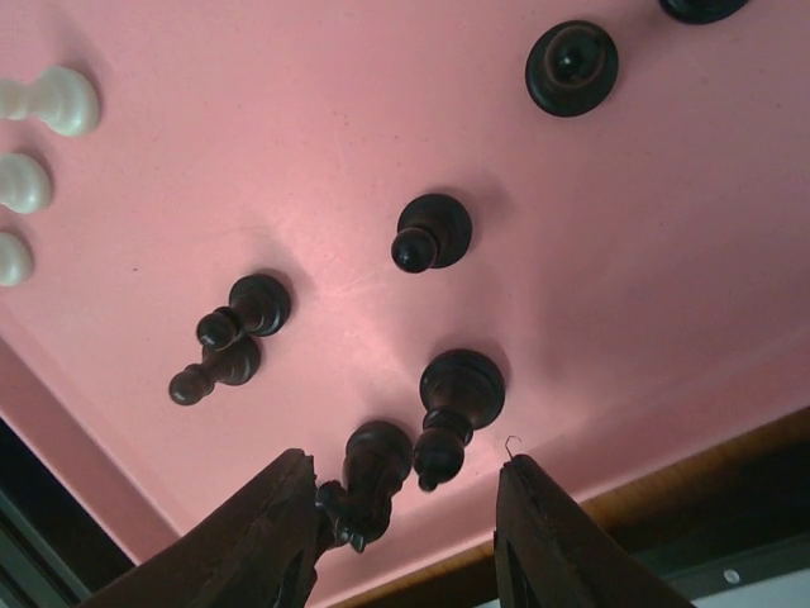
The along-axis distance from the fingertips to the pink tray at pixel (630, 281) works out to 0.8 inches.
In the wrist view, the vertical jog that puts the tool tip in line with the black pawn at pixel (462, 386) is 0.3 inches up.
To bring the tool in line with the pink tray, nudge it right.
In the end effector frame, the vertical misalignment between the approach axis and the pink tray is 1.3 inches up.
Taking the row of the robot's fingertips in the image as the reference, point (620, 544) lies below it.
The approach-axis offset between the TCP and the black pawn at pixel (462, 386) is 0.8 inches.
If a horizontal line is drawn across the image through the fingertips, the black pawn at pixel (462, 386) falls above it.
